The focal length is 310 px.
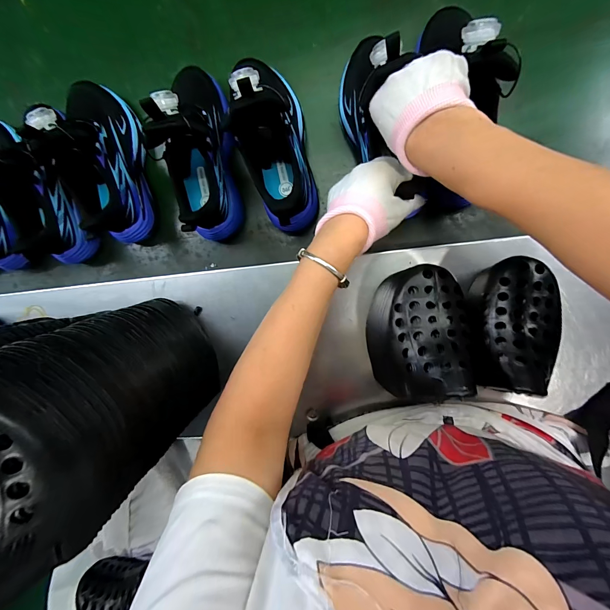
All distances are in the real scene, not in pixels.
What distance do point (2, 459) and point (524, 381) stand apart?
0.378m

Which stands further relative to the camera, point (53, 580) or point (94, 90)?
point (53, 580)

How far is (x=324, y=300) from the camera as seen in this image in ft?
0.963

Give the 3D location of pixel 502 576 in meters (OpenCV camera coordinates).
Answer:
(0.092, 0.126, 0.147)

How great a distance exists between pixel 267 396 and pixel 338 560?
129 mm

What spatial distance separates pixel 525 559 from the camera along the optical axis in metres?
0.150

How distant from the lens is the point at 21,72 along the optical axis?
1.528ft

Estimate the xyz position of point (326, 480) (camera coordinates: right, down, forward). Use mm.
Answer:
(15, 120, 217)

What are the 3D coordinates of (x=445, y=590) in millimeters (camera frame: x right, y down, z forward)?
(70, 142, 159)

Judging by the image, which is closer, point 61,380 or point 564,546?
point 564,546

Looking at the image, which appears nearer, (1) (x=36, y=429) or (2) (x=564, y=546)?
(2) (x=564, y=546)

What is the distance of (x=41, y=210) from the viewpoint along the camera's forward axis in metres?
0.396

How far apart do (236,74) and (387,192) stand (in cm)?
18.8

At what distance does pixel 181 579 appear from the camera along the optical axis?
18.2 centimetres

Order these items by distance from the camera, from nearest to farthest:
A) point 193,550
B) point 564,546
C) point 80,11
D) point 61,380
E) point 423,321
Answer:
point 564,546 → point 193,550 → point 61,380 → point 423,321 → point 80,11

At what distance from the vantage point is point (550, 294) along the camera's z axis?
11.03 inches

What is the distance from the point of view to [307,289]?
11.27 inches

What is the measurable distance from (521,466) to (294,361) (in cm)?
18.1

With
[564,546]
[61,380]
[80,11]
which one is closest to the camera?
[564,546]

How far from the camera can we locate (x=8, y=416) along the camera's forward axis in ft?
0.668

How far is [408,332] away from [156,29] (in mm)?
547

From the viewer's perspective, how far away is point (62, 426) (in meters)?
0.224

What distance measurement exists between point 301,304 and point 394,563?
0.612 ft
